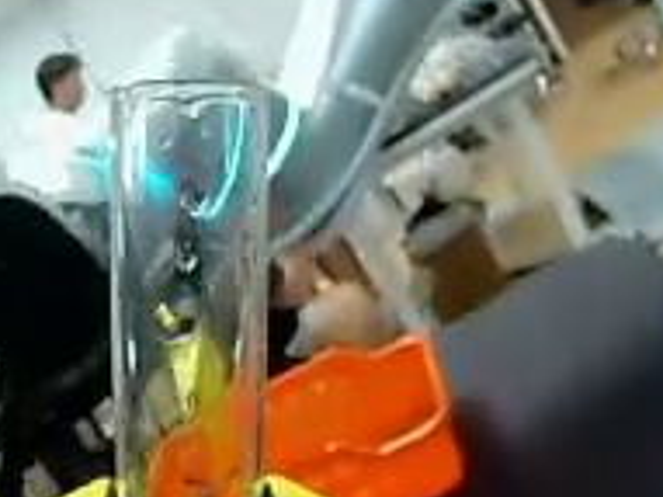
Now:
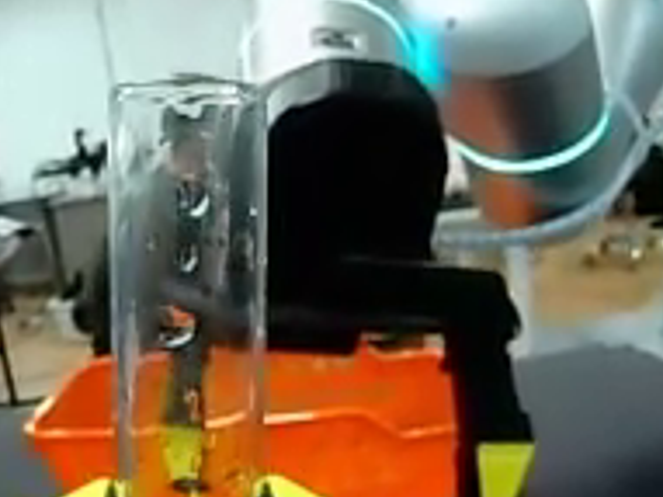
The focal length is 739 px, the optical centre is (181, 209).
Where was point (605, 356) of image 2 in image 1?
[590, 256]
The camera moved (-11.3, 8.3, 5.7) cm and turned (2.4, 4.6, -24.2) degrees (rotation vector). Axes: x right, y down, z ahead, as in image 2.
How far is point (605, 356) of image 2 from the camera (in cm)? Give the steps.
Same point in image 1: (590, 256)
Lens distortion: too large to triangulate
Depth by eye ≈ 61.2 cm
